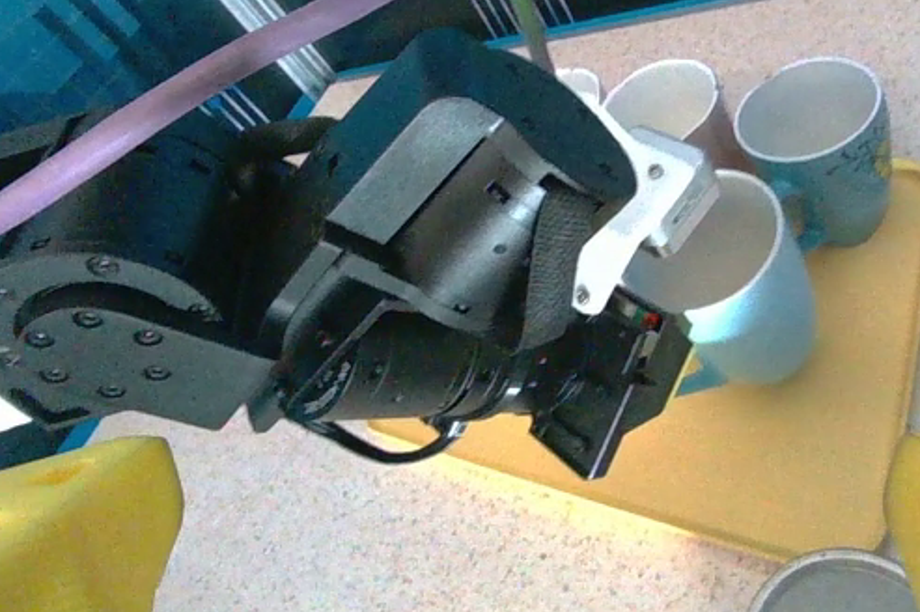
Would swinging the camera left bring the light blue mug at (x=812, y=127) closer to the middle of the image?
no

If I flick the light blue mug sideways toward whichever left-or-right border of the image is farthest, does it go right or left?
left

